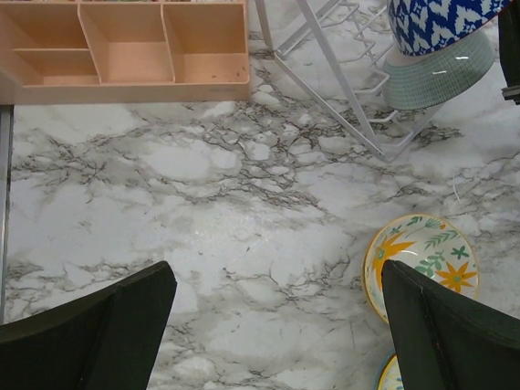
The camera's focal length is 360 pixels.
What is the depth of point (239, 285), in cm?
41.5
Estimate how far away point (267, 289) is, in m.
0.416
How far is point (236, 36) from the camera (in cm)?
40.9
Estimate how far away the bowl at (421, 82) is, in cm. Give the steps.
True size ≈ 9.6 cm
Edge pixels: (387, 79), (492, 62)
Apparent size = √((492 - 387)² + (79 - 62)²) = 106 px
Depth = focal length · true size / apparent size = 360 · 9.6 / 106 = 32.6 cm
